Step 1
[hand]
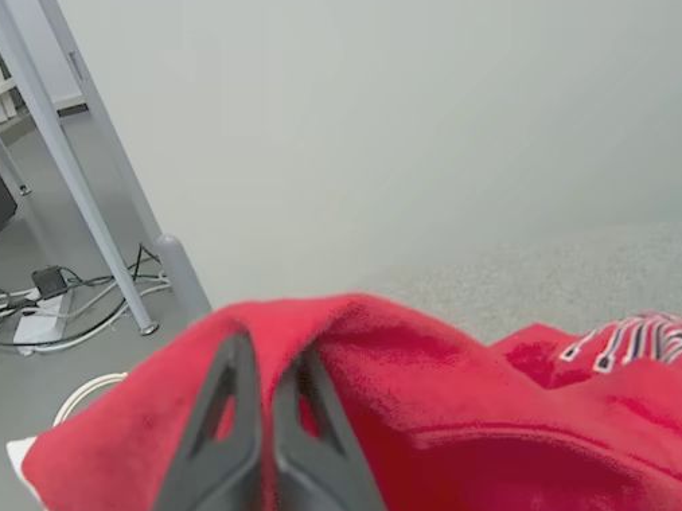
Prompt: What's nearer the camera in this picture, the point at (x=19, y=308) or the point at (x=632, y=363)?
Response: point at (x=632, y=363)

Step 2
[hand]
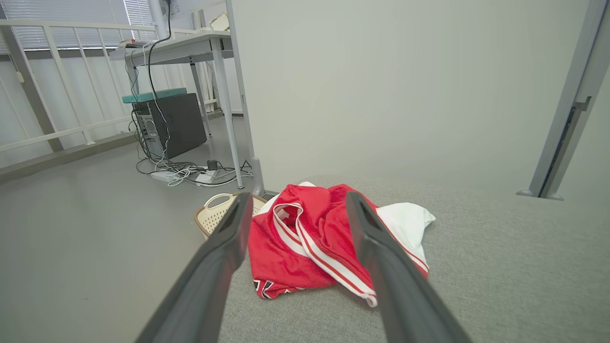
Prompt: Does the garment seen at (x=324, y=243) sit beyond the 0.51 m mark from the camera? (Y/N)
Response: N.

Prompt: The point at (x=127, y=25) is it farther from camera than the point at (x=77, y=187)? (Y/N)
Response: Y.

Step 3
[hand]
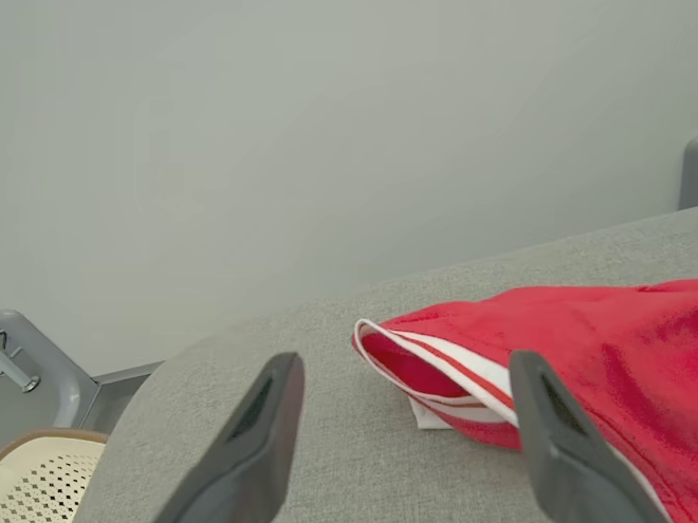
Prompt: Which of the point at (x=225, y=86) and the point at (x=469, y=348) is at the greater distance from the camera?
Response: point at (x=225, y=86)

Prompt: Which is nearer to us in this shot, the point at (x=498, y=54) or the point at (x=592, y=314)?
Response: point at (x=592, y=314)

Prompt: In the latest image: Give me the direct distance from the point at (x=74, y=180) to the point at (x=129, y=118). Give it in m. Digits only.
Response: 0.110

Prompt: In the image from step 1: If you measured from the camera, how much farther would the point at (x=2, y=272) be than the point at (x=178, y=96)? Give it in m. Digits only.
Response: 0.859

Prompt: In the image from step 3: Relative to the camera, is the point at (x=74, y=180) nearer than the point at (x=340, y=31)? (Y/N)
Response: N.

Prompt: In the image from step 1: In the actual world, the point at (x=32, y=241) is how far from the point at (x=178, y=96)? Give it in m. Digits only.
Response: 1.198

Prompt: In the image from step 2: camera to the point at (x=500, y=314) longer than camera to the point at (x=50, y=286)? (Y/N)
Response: N.

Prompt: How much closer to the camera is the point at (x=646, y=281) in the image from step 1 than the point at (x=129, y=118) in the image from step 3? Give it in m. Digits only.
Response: 0.251

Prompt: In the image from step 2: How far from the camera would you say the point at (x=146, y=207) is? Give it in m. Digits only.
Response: 1.169

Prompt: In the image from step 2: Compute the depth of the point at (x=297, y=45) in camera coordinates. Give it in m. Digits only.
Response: 0.746

